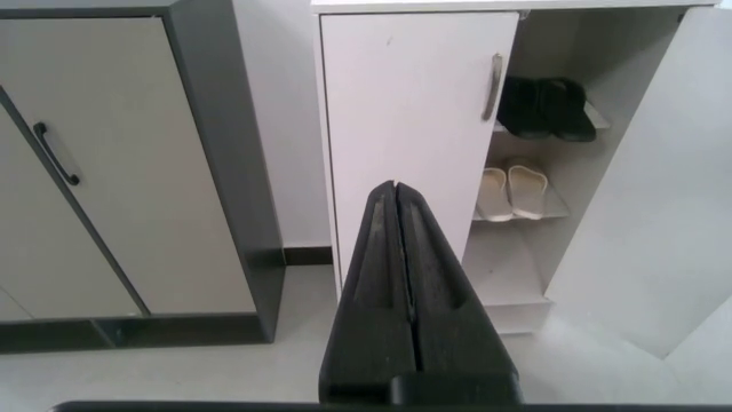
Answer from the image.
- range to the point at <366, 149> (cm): 55.2
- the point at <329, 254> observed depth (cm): 105.7
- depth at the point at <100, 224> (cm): 63.6
